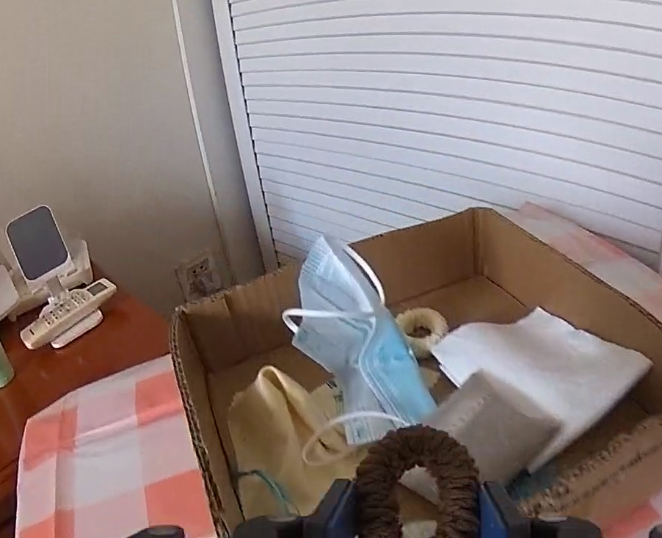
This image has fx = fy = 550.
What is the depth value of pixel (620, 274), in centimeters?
43.6 cm, roughly.
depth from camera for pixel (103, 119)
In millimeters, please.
I'd say 838 mm.
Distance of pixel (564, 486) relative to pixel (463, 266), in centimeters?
I'd say 26.9 cm.
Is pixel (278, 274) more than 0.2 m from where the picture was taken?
yes
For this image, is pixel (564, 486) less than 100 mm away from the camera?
no
